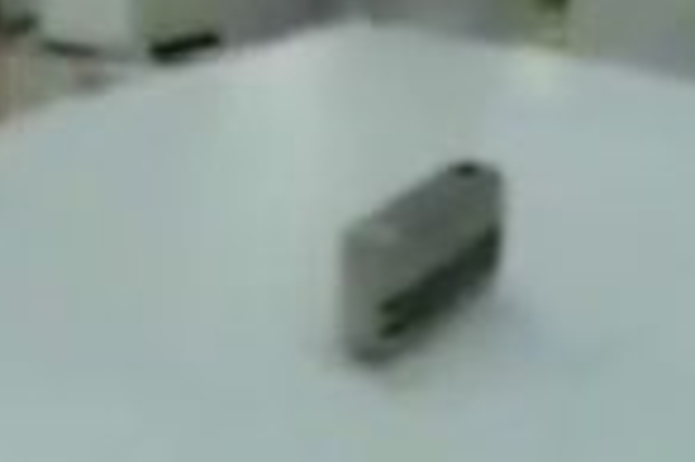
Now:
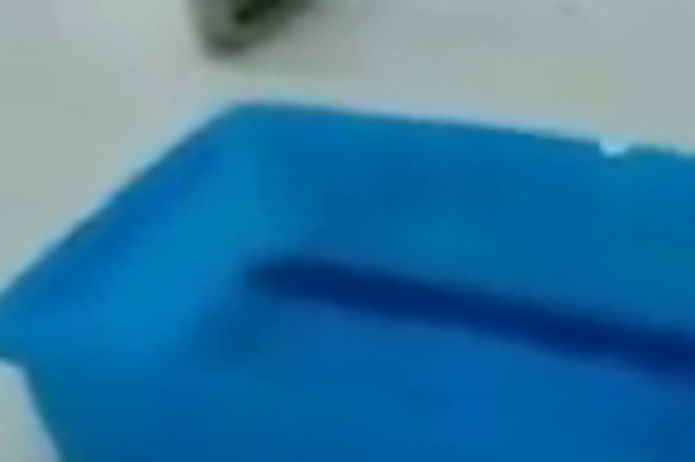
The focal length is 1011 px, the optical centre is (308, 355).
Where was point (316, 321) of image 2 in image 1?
out of view
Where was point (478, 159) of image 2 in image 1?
out of view
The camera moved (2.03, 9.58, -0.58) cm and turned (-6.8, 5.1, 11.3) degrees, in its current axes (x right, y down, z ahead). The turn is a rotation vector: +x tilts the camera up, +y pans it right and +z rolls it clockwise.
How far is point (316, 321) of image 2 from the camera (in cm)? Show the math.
In image 1: out of view, so can't triangulate
Depth by eye ≈ 29.4 cm
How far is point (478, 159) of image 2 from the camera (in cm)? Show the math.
In image 1: out of view, so can't triangulate
Depth by eye ≈ 27.1 cm
